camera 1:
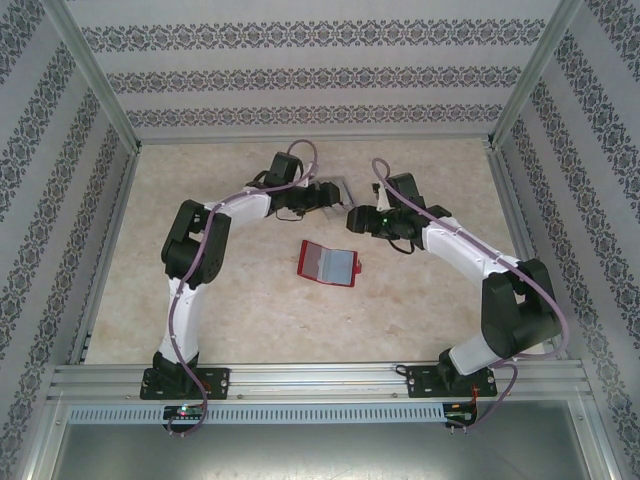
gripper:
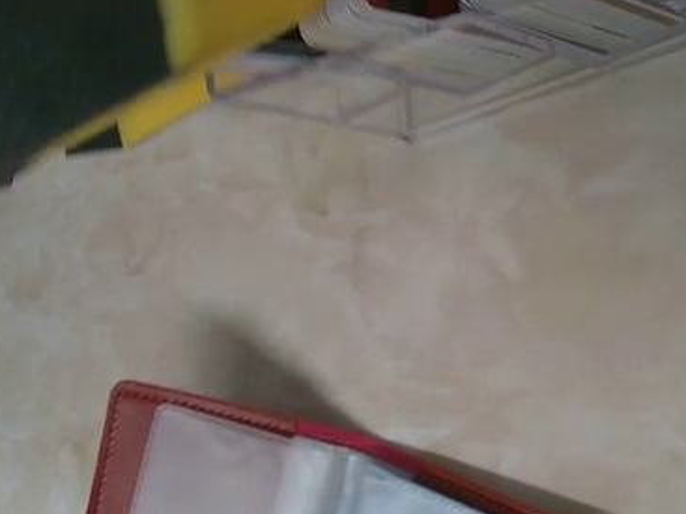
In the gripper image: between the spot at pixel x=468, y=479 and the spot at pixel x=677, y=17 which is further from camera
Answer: The spot at pixel x=468, y=479
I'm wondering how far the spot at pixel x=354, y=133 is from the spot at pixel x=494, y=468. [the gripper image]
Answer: Roughly 114 millimeters
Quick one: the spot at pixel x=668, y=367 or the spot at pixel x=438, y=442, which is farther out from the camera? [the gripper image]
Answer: The spot at pixel x=438, y=442
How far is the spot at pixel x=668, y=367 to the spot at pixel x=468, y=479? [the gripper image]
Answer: Roughly 64 millimeters
